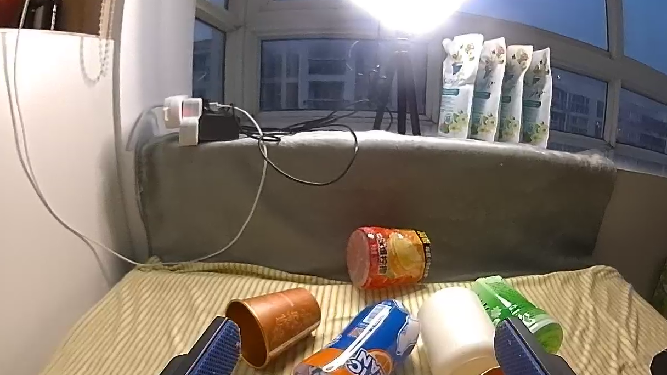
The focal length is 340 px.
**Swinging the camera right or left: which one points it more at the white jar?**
Right

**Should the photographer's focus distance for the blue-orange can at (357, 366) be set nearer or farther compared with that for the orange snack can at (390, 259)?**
Nearer

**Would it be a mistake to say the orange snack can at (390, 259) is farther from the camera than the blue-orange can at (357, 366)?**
No

